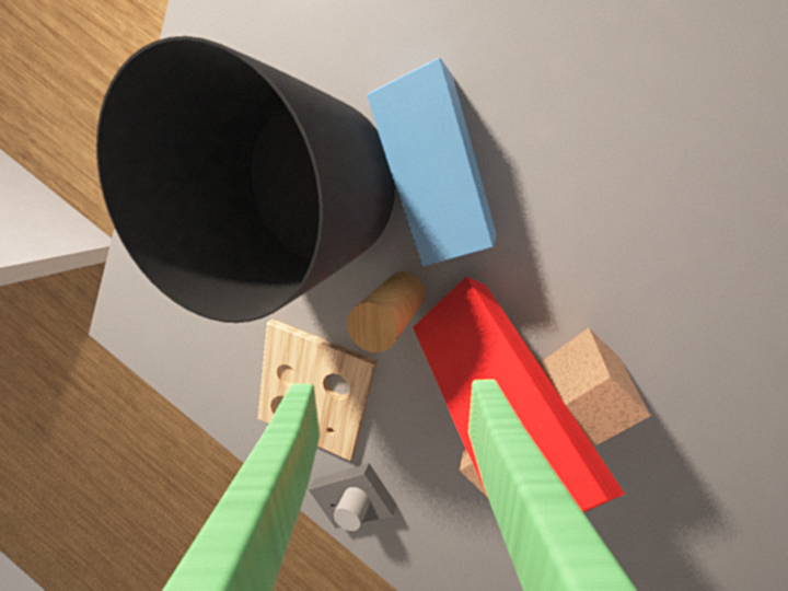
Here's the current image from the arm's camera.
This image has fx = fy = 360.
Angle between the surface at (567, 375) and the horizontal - 90°
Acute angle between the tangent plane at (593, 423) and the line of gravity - 90°
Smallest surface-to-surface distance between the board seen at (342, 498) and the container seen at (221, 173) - 21.0 cm
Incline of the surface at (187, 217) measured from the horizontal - 88°
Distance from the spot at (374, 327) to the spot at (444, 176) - 10.2 cm
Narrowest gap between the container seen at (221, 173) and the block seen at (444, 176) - 0.8 cm
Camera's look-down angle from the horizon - 64°
